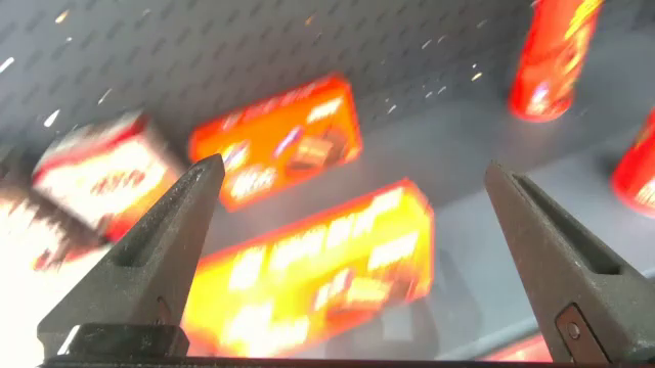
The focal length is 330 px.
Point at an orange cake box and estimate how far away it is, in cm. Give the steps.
Location: (288, 137)
Edge pixels: (261, 101), (296, 183)
Span in pixels = √((296 − 261)² + (183 − 101)²) = 89 px
Actual span ≈ 10.5 cm
Depth = focal length × actual span ÷ span in pixels = 330 × 10.5 ÷ 89 = 38.9 cm
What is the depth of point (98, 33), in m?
0.28
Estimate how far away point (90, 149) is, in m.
0.30
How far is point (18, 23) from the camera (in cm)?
26.4
